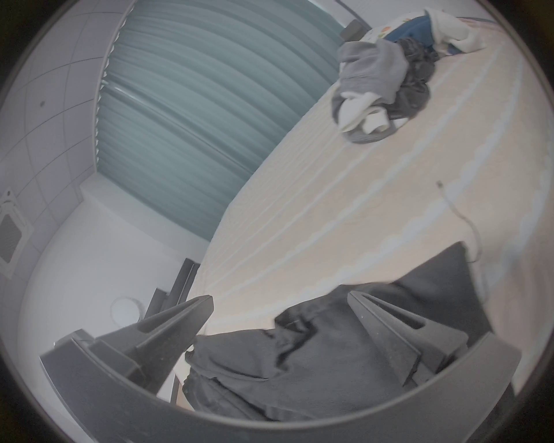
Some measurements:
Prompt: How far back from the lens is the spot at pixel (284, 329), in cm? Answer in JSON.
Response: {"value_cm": 14.8}

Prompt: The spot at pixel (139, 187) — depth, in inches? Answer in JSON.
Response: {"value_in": 69.4}

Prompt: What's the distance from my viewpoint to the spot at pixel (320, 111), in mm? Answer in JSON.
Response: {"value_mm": 611}

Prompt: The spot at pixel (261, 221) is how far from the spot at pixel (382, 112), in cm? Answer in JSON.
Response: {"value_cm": 39.0}

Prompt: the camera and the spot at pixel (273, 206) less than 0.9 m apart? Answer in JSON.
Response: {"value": true}

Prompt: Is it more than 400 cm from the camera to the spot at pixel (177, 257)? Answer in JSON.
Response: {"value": false}

